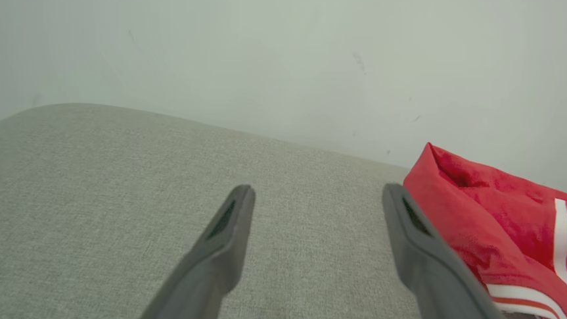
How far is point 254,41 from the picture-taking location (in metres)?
0.599

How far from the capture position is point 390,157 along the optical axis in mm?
694

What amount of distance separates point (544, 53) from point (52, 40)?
3.099 ft

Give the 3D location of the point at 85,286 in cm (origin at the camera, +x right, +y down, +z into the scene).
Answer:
(-11.4, 7.3, 18.9)

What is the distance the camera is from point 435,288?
6.7 cm

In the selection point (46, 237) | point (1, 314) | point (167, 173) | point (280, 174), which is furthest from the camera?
point (280, 174)

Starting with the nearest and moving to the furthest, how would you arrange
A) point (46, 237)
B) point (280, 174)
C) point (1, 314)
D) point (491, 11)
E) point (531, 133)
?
point (1, 314) < point (46, 237) < point (280, 174) < point (491, 11) < point (531, 133)

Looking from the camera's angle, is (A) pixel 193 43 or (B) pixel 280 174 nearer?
(B) pixel 280 174

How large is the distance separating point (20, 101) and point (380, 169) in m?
0.723

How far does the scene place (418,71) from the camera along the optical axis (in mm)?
613

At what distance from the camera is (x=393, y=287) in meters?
0.221

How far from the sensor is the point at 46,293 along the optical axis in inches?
7.20

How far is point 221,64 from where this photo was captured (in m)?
0.618

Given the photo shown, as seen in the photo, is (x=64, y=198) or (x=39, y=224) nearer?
(x=39, y=224)

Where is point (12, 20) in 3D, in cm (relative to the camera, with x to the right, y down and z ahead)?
(-49.1, -25.2, 60.6)

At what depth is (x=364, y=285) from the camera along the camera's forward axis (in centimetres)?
21.8

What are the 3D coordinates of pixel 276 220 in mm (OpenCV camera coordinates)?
(-5, 50, 262)

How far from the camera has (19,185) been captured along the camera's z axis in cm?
25.7

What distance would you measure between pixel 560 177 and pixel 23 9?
117.2 centimetres

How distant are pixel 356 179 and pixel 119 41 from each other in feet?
1.699

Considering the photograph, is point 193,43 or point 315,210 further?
point 193,43

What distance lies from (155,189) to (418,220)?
23.5 cm

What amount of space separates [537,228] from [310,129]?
475mm
